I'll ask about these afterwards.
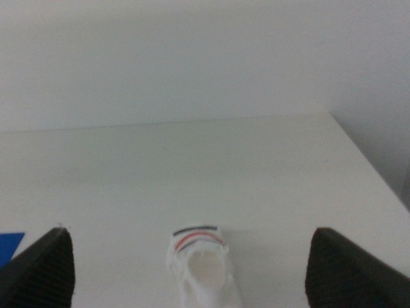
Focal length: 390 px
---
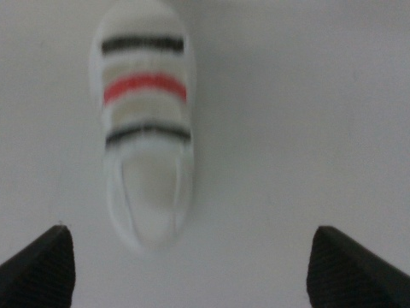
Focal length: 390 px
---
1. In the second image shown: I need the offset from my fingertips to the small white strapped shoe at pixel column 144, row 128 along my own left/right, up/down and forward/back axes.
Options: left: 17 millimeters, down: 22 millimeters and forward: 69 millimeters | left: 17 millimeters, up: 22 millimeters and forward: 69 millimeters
left: 17 millimeters, up: 22 millimeters and forward: 69 millimeters
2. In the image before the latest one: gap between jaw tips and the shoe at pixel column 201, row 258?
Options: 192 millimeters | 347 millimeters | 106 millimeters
192 millimeters
